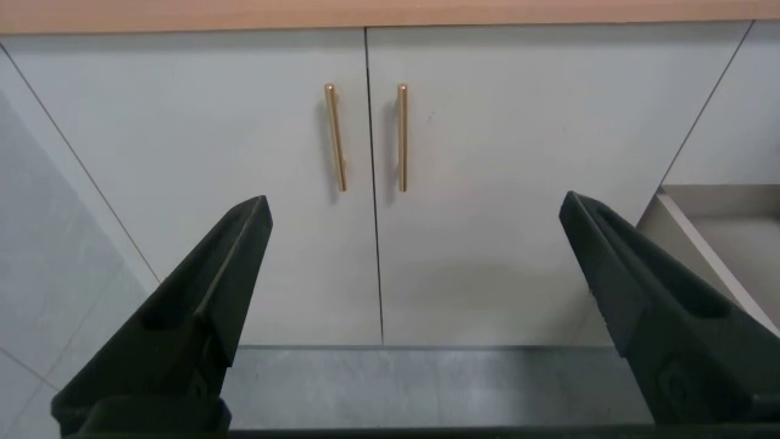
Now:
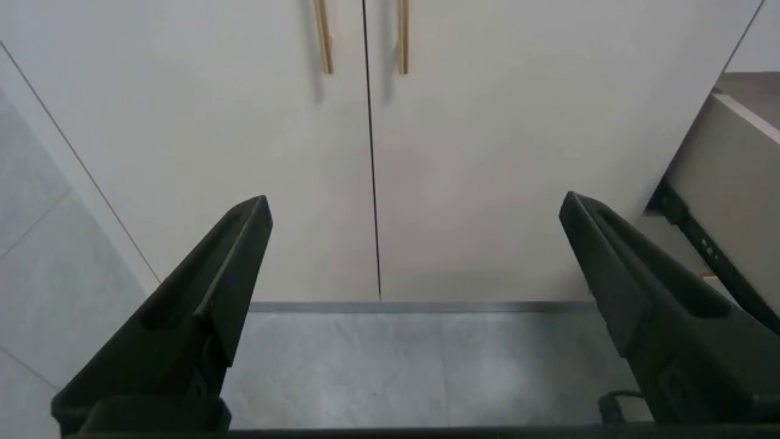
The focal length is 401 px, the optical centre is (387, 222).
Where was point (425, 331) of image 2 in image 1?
[422, 367]
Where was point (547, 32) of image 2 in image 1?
[519, 157]
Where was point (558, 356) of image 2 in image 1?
[539, 391]
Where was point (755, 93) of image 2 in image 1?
[691, 194]
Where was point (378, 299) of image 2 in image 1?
[379, 342]
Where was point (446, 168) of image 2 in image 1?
[439, 248]
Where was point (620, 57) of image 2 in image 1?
[579, 173]
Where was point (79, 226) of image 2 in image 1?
[128, 290]
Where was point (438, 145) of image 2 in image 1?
[431, 232]
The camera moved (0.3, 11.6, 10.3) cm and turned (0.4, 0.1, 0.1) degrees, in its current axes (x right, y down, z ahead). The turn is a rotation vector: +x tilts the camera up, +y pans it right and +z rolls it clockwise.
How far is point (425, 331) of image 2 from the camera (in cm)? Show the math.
Same point in image 1: (422, 367)
Lens distortion: small
With the camera's turn undone = (422, 367) rotated by (-0.4, -0.1, -0.1) degrees = (422, 370)
Shift in y = 370 - 331 = 39 px
Pixels from centre = 370 - 222 = 148 px
Depth = (focal length · move down - pixels from centre · move ahead) / shift = (401 · 11.6 - 148 · 10.3) / 39 = (4651.6 - 1524.4) / 39 = 3127.2 / 39 = 80.2 cm
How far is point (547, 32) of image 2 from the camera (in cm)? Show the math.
Same point in image 1: (519, 157)
Lens distortion: small
With the camera's turn undone = (519, 157) rotated by (-0.4, -0.1, -0.1) degrees = (518, 160)
Shift in y = 160 - 32 = 128 px
Pixels from centre = 160 - 222 = -62 px
Depth = (focal length · move down - pixels from centre · move ahead) / shift = (401 · 11.6 - (-62) · 10.3) / 128 = (4651.6 - (-638.6)) / 128 = 5290.2 / 128 = 41.3 cm
